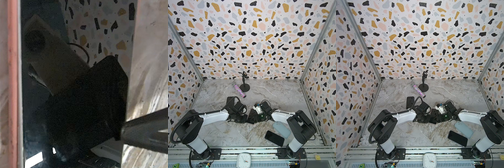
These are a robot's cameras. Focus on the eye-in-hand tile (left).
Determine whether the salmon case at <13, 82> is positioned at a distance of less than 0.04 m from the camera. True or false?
False
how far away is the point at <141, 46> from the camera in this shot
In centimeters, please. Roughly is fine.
15 cm
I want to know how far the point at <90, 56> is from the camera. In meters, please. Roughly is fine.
0.11 m
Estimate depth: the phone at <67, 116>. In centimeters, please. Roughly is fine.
10 cm
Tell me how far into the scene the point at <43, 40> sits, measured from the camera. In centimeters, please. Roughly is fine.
9 cm
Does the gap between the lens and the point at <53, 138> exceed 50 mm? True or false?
True
